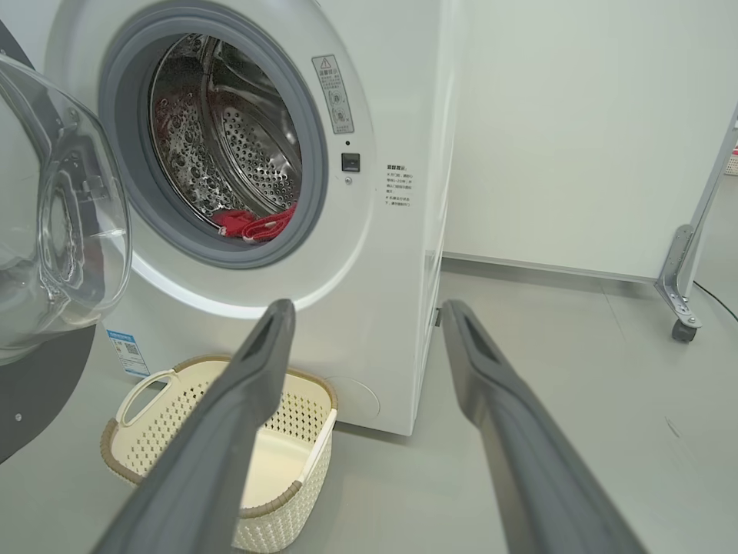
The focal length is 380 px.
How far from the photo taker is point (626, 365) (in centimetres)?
80.6

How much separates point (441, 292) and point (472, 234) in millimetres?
179

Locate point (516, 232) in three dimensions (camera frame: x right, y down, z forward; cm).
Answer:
(38.4, -11.6, 100.6)

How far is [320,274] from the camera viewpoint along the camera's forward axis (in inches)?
19.67

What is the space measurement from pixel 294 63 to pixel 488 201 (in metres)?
0.71

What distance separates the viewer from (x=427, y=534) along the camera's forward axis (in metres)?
0.50

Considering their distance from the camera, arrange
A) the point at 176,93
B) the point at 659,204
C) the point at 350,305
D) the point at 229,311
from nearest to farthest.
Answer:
1. the point at 350,305
2. the point at 229,311
3. the point at 176,93
4. the point at 659,204

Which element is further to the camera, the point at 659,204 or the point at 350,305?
the point at 659,204

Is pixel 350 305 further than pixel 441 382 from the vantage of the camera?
No

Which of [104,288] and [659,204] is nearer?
[104,288]

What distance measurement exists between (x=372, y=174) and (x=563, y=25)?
0.64 metres

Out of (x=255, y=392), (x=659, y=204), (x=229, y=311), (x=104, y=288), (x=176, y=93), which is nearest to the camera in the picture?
(x=255, y=392)

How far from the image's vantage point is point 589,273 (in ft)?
3.34

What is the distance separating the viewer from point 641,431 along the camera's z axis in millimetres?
659

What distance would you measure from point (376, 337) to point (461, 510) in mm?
273

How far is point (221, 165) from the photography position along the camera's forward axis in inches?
32.01

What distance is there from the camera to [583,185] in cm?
90.0

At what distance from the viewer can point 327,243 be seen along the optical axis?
476 millimetres

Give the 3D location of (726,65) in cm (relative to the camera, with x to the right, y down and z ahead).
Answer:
(68.4, -40.3, 71.2)

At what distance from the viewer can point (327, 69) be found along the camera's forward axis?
0.37m

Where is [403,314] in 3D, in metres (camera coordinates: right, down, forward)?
(0.044, 0.047, 0.485)

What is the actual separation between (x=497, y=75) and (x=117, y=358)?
1021 mm

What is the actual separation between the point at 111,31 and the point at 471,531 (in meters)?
0.76
